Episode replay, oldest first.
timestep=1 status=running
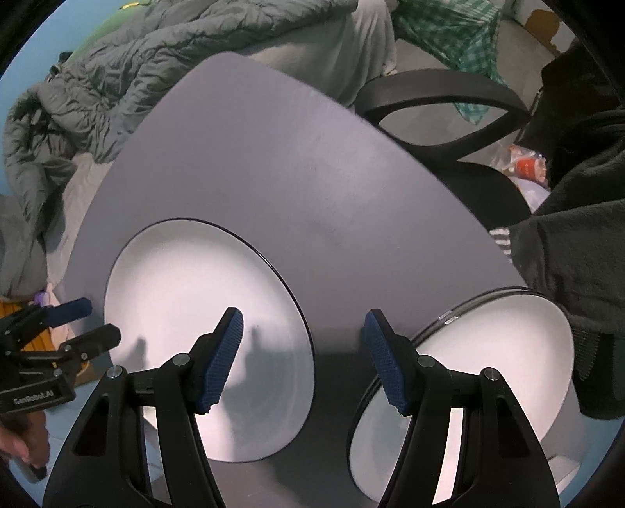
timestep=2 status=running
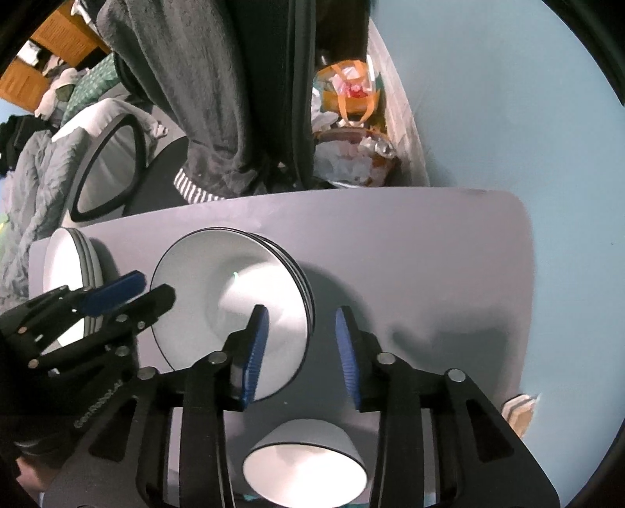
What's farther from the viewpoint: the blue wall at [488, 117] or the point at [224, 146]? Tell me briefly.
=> The point at [224, 146] is the farther one.
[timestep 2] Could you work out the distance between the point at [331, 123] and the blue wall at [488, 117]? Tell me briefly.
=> Somewhere around 0.488 m.
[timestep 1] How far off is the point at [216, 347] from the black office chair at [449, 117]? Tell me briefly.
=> Estimated: 1.091 m.
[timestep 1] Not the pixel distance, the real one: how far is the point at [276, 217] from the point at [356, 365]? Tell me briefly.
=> I get 0.107 m.
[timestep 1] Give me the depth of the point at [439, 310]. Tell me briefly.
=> I'd estimate 0.130 m.
